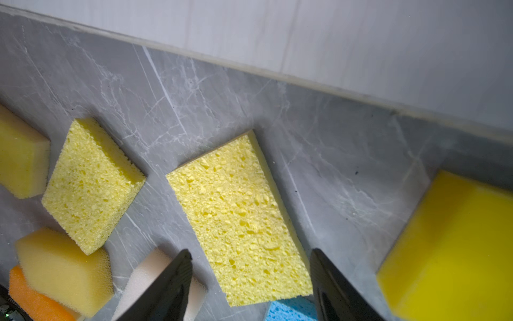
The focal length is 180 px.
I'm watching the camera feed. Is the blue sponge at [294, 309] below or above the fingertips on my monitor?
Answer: below
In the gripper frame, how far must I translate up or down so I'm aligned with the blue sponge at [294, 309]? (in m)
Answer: down by 0.087m
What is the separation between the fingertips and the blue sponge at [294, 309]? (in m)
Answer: roughly 0.097m
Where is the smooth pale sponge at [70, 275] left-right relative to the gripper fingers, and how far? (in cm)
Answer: left by 19.7cm
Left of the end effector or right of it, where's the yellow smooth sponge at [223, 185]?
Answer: left
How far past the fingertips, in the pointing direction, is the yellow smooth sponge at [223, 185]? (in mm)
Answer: roughly 49mm
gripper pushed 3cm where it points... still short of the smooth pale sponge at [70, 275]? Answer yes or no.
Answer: yes
